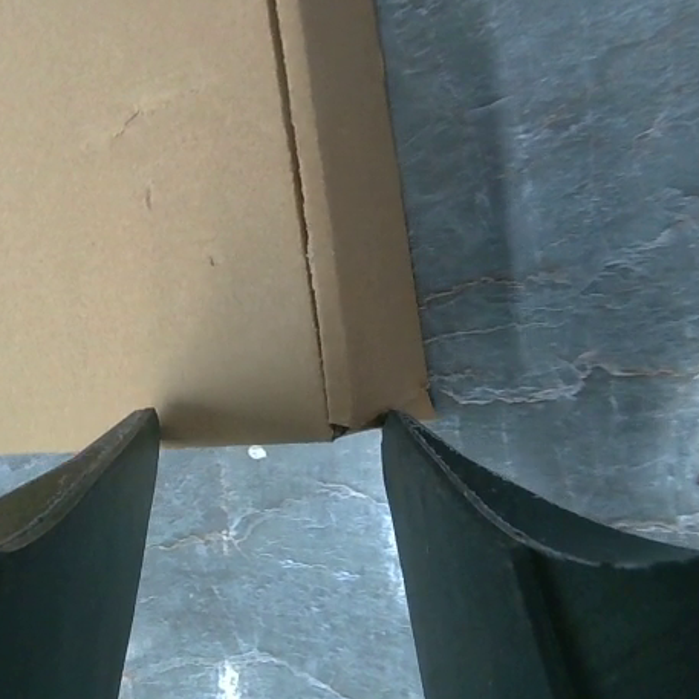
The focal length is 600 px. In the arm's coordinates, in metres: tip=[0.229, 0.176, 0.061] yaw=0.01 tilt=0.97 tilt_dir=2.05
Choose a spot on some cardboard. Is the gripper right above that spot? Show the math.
Cardboard: pixel (92, 198)
Spot straight below the gripper: (271, 424)
Error right in the image ≈ -0.046 m
Error up in the image ≈ 0.059 m
Image right, in the arm's axes = (cos(yaw), sin(yaw)) = (cos(0.01), sin(0.01)) = (1.000, 0.010)
Image up, in the arm's axes = (-sin(yaw), cos(yaw)) = (-0.010, 1.000)
Move = error right * image right + error up * image up = -0.046 * (1.000, 0.010) + 0.059 * (-0.010, 1.000) = (-0.047, 0.059) m
Goal = tip + move = (0.229, 0.176) + (-0.047, 0.059) = (0.182, 0.235) m
Distance to move = sqrt((-0.047)^2 + 0.059^2) = 0.075 m
Lined up (within 0.02 m)? 0.075 >= 0.02, so no
